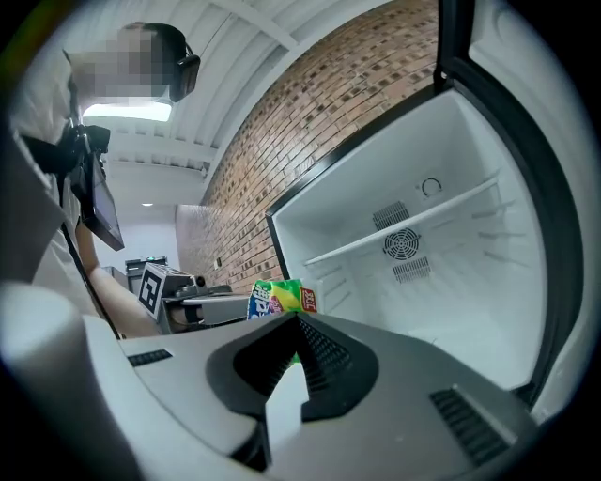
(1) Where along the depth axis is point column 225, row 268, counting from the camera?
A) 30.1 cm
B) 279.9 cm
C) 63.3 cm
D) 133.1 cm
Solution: D
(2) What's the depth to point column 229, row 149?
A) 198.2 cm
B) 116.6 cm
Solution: B
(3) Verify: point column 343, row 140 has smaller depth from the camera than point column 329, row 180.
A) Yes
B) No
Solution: B
